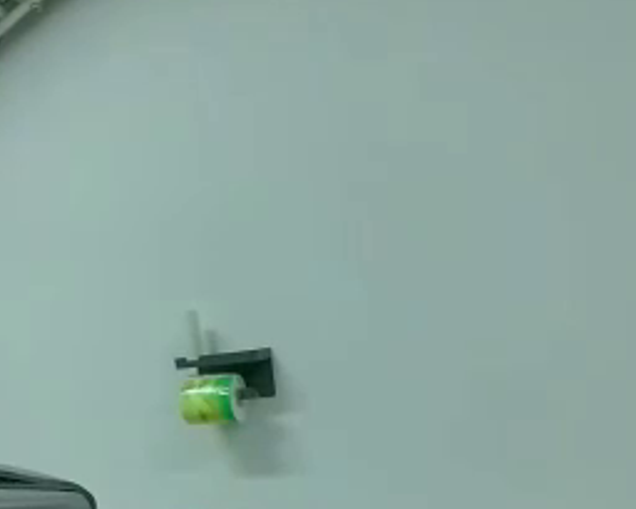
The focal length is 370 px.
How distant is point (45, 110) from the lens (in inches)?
39.41

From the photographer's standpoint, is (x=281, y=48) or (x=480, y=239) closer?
(x=480, y=239)

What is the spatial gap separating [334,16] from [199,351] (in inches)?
31.58

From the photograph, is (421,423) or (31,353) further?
(31,353)

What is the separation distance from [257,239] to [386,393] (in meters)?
0.389

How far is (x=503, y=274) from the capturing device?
654mm

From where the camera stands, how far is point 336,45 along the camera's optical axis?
807 mm

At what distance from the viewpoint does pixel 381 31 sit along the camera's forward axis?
79.0 centimetres

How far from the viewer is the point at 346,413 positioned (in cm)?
66.0

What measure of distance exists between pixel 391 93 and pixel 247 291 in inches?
19.31

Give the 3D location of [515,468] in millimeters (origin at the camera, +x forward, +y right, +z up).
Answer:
(581, 366, -352)

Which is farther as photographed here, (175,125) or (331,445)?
(175,125)

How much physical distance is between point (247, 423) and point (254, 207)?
446mm

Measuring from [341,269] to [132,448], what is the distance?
0.640 metres

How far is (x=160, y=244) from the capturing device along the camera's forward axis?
81.0cm

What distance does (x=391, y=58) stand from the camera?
0.773m

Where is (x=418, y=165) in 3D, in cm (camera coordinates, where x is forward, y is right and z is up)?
(72.1, 18.8, 16.7)

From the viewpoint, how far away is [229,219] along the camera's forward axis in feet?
2.565

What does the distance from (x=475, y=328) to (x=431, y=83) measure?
47.2 cm

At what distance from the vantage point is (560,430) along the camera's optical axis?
0.579 metres

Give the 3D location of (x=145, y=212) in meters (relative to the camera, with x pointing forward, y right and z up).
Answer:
(0.835, -0.402, 0.112)
